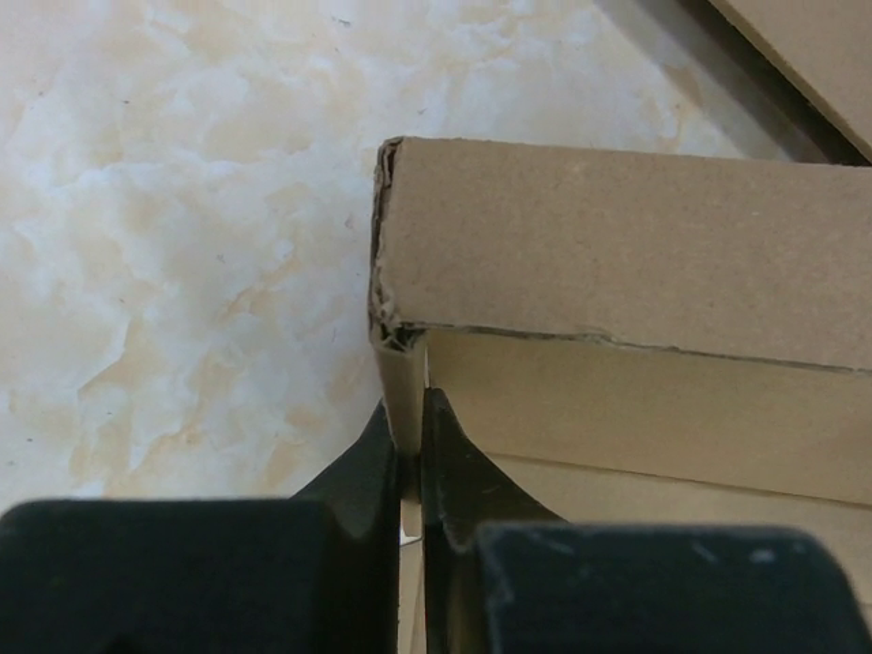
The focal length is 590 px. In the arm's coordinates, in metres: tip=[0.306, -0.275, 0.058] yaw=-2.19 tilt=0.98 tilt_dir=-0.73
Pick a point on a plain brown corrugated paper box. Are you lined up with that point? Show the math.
Plain brown corrugated paper box: at (696, 319)
Going straight down, the gripper lands at: (394, 399)
Gap right in the picture ~ 0.025 m
Gap up in the picture ~ 0.014 m
Picture right, in the arm's axes = (cos(yaw), sin(yaw)) = (cos(-2.19), sin(-2.19)) = (-0.580, -0.814)
Picture up, in the arm's axes = (-sin(yaw), cos(yaw)) = (0.814, -0.580)
Move = gap right * picture right + gap up * picture up = 0.025 * (-0.580, -0.814) + 0.014 * (0.814, -0.580) = (-0.003, -0.028) m
New position = tip + move = (0.306, -0.275) + (-0.003, -0.028) = (0.303, -0.303) m
Length of the move = sqrt((-0.003)**2 + (-0.028)**2) = 0.028 m
Lined up (within 0.02 m)? 0.028 >= 0.02, so no
